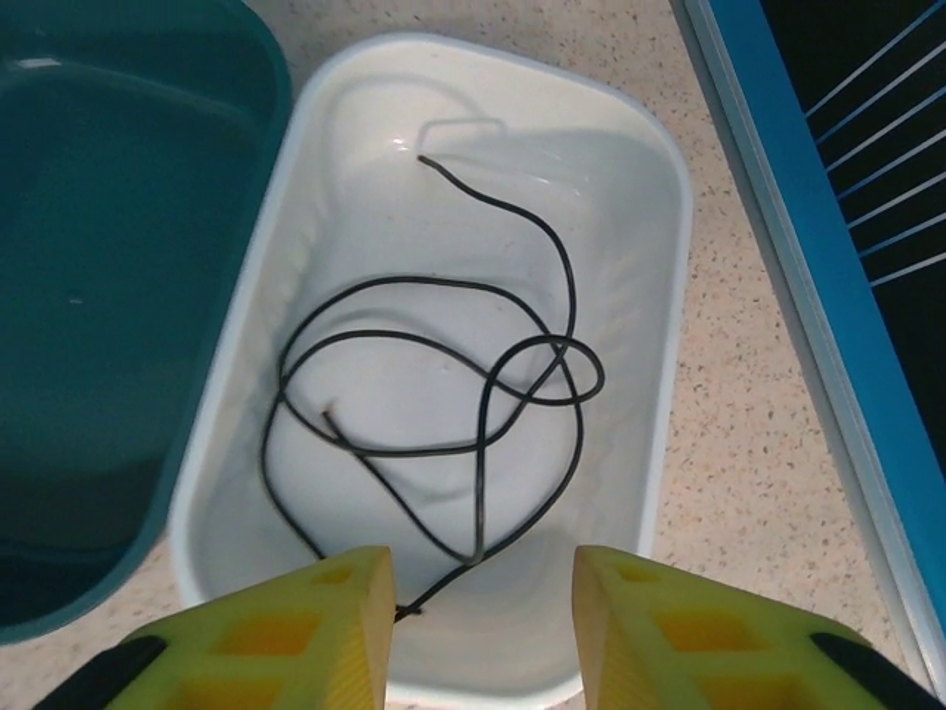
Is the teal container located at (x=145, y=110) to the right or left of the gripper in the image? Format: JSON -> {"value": "left"}
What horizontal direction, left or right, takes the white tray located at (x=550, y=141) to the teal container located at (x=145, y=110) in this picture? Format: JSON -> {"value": "left"}
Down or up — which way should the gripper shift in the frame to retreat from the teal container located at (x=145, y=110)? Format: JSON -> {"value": "down"}
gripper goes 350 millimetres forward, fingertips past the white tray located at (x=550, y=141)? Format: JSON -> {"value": true}
